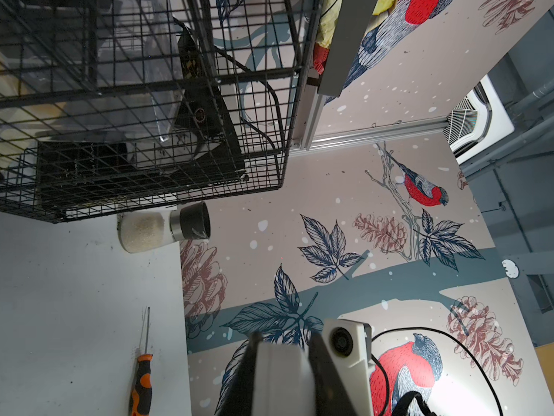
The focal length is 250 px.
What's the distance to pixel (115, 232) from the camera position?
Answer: Around 0.390 m
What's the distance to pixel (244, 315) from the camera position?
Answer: Around 0.716 m
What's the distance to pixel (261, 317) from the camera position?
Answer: Around 0.715 m
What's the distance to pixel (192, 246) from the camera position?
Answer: Around 0.759 m
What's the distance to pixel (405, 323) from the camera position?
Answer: Around 0.714 m
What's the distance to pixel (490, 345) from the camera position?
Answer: Around 0.703 m
